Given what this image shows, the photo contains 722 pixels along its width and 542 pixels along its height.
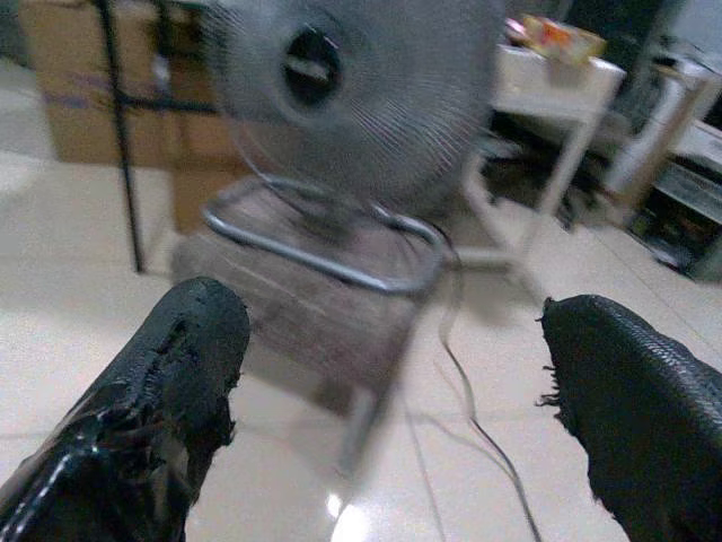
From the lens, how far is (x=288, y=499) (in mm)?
852

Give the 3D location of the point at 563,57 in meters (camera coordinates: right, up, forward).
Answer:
(0.462, 0.473, 1.051)

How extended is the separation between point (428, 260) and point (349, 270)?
156 millimetres

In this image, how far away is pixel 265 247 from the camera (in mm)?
742

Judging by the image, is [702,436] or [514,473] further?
[514,473]

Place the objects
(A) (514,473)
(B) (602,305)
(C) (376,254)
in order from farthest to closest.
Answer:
(A) (514,473) → (C) (376,254) → (B) (602,305)

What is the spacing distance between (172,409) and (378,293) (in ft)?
2.093

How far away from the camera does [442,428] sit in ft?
3.388

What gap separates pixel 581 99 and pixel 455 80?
71.5 centimetres

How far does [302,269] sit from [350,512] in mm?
471

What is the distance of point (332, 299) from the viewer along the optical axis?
0.684 metres

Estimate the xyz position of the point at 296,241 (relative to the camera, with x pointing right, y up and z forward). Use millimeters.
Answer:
(-108, 41, 785)

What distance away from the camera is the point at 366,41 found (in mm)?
598

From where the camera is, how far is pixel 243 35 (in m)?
0.661

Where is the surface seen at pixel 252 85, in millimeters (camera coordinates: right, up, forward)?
(-158, 263, 678)

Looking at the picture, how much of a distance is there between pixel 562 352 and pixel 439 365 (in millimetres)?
1128

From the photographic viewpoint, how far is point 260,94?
673mm

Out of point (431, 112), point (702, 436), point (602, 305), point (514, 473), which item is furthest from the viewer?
point (514, 473)

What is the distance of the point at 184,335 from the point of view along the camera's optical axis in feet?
0.246

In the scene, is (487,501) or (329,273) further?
(487,501)

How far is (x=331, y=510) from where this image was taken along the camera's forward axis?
0.847 metres

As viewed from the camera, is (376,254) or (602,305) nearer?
(602,305)

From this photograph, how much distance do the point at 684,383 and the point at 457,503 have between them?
0.955 metres
